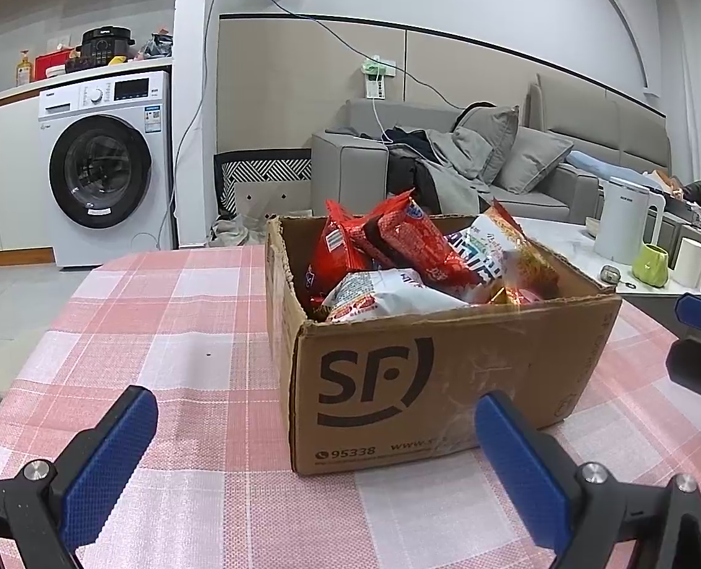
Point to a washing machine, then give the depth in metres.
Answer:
(103, 170), 1.405 metres

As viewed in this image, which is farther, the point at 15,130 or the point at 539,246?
the point at 15,130

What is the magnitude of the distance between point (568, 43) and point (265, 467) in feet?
10.445

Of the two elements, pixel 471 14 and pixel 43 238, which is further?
pixel 471 14

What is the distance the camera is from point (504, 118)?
65.45 inches

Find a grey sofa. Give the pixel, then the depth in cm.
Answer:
[530,206], 162.2 cm

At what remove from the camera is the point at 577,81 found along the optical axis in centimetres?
219.8

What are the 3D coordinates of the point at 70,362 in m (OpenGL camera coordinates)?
(-0.241, -0.070, -0.260)

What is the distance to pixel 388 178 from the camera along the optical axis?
56.65 inches

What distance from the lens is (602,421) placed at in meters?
0.238

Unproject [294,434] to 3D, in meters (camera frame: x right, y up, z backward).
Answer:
(-0.028, -0.077, -0.184)

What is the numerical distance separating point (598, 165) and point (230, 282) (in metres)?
2.397

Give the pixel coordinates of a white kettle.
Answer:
[625, 219]

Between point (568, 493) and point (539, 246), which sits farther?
point (539, 246)

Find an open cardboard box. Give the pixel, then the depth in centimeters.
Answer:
(450, 375), 18.0 centimeters

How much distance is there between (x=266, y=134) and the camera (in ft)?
6.513

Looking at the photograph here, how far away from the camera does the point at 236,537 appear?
6.17 inches

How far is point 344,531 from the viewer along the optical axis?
0.171 meters

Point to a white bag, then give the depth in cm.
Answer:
(388,291), 19.3 cm

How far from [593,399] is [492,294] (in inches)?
5.57

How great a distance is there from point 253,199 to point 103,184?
867 mm

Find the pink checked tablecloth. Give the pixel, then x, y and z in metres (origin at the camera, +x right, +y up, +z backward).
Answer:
[178, 325], at (-0.167, -0.040, -0.344)

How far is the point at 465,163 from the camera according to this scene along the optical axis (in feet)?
5.401
